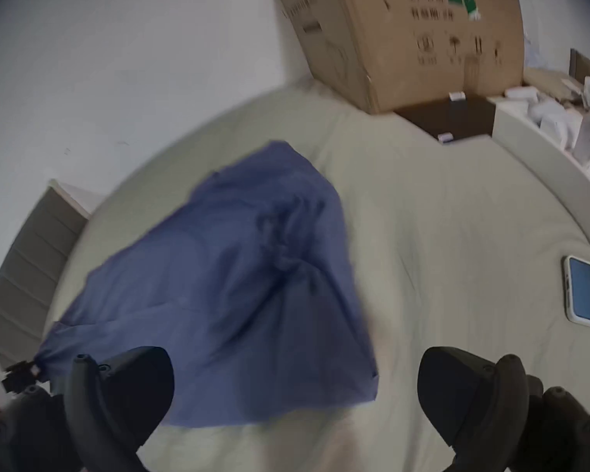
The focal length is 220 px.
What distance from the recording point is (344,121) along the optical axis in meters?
0.398

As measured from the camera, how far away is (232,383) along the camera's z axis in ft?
0.567

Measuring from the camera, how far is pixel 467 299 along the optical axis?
15.1 cm

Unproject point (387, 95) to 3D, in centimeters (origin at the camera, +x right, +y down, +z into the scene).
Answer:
(18.5, -28.4, 36.1)

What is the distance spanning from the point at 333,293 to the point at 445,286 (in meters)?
0.106

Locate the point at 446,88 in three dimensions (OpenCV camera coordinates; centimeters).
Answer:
(33.0, -32.9, 33.7)

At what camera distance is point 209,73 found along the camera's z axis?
0.710 m

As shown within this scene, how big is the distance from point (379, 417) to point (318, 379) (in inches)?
2.41

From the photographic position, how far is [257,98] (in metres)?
0.774

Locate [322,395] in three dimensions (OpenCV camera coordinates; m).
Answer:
(0.023, 0.128, 0.146)

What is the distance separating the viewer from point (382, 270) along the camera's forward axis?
19.9 centimetres

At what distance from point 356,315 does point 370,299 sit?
0.020 meters

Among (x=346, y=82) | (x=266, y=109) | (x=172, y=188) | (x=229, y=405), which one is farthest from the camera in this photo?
(x=266, y=109)

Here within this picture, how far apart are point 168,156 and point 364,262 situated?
0.846 metres

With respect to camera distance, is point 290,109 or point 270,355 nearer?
point 270,355

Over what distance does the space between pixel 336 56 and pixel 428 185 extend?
1.339ft

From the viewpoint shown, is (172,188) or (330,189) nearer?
(330,189)

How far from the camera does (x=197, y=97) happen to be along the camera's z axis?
2.534 ft

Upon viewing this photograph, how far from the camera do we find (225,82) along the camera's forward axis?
0.758 metres

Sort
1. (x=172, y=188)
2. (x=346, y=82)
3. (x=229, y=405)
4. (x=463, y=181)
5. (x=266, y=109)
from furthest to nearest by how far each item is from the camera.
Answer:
(x=266, y=109), (x=172, y=188), (x=346, y=82), (x=463, y=181), (x=229, y=405)

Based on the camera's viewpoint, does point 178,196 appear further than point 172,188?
No

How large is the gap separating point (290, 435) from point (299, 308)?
118 millimetres

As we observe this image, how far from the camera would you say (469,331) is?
0.443 feet
